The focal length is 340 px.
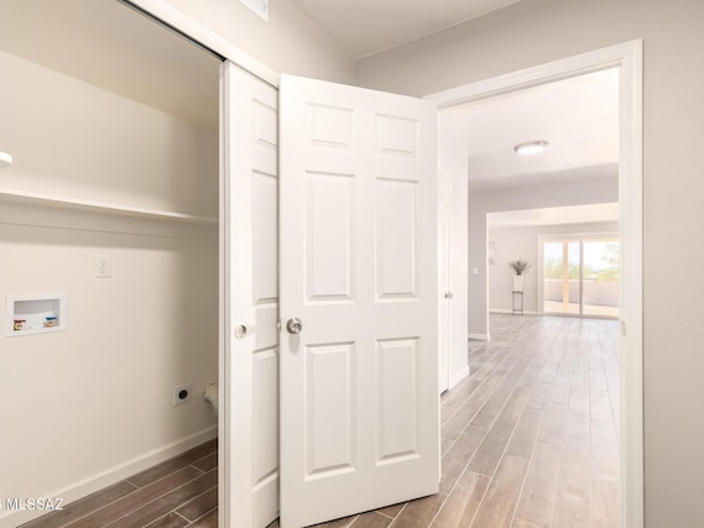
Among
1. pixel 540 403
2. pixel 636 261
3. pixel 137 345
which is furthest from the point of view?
pixel 540 403

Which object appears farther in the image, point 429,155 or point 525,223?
point 525,223

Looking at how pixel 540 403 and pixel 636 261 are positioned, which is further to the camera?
pixel 540 403

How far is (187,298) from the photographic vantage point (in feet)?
8.14

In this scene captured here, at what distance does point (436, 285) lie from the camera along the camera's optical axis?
6.17ft

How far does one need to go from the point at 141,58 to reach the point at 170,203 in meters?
0.92

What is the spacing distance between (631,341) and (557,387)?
8.10ft

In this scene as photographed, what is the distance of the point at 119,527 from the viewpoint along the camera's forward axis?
5.49 ft

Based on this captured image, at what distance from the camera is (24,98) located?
173 cm

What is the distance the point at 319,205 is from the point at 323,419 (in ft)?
3.44

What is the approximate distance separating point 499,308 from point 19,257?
10148 mm

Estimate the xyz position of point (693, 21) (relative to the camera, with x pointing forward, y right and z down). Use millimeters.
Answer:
(1390, 1387, -985)

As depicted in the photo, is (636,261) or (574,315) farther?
(574,315)

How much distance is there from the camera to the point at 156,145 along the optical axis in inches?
90.8

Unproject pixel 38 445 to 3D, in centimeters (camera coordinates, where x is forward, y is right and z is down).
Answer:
(177, -161, 94)

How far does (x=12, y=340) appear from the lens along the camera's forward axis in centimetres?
168

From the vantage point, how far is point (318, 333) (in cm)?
167

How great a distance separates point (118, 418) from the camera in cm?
209

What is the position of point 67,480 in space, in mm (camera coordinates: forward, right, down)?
(1858, -1535, 1167)

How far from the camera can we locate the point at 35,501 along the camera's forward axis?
5.66ft

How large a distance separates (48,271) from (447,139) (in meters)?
3.48

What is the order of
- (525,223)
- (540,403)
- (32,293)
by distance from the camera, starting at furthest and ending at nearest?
(525,223), (540,403), (32,293)

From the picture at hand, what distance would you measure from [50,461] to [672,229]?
125 inches
